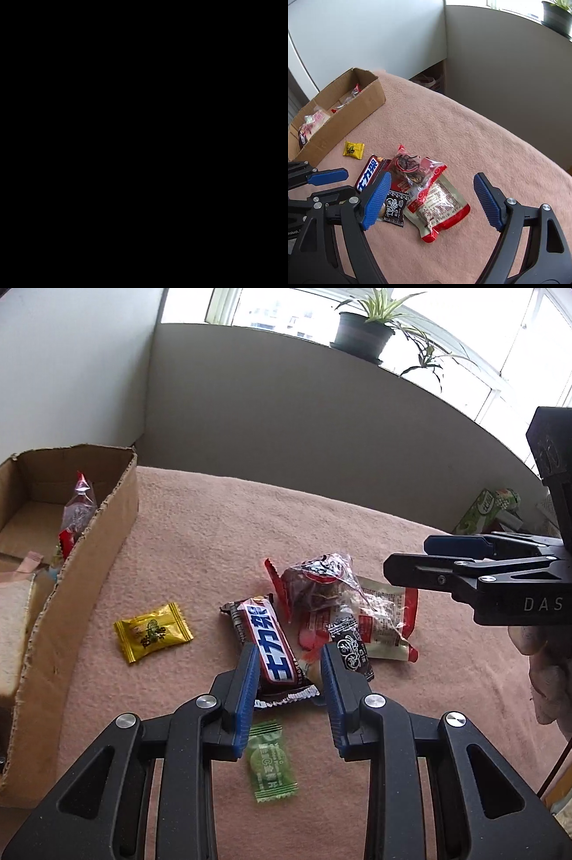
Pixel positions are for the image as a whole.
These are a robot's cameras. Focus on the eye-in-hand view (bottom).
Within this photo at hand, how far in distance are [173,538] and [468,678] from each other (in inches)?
11.64

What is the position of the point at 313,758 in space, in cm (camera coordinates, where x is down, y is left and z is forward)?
(10.8, -1.6, 13.1)

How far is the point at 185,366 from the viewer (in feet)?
1.55

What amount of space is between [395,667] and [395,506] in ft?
2.46

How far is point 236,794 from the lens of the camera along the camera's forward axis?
0.11 meters

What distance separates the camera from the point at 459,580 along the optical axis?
0.332 ft

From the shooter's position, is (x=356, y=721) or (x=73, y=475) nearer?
(x=356, y=721)

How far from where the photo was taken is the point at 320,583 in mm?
181

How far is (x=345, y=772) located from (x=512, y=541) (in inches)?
7.24

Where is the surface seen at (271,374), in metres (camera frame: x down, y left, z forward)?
(-0.474, 0.037, 0.514)

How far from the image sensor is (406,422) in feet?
1.99

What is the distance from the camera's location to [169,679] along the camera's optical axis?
5.57 inches

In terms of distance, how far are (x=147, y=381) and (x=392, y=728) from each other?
2.520ft

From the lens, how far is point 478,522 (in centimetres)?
78.4

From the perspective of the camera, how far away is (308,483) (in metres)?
0.75

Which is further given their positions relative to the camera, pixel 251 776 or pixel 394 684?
pixel 394 684

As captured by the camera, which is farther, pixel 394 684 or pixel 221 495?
pixel 221 495
